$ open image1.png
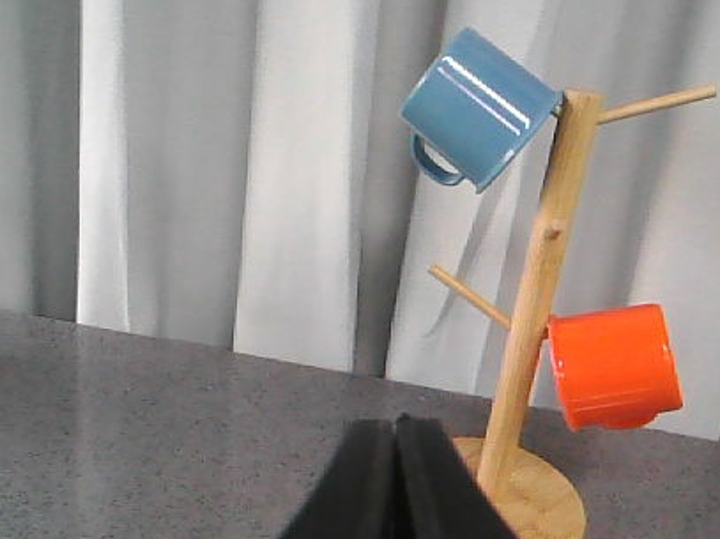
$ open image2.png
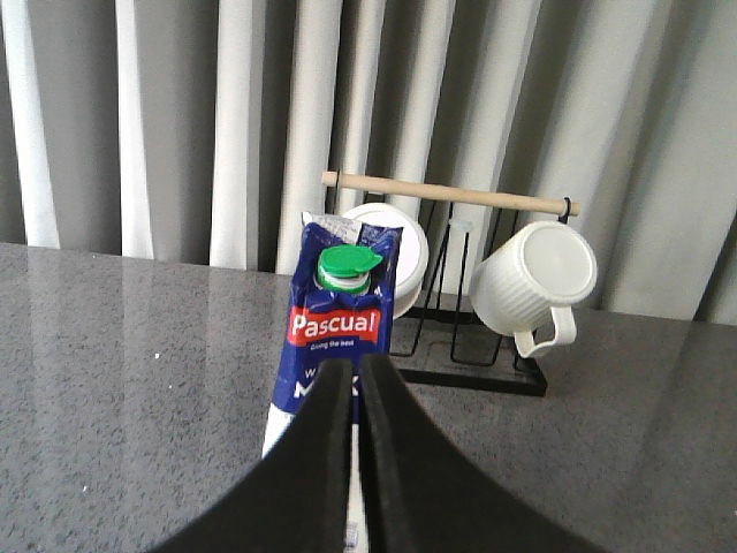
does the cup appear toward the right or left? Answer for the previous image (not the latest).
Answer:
Right.
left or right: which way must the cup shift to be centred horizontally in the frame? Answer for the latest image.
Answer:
Left.
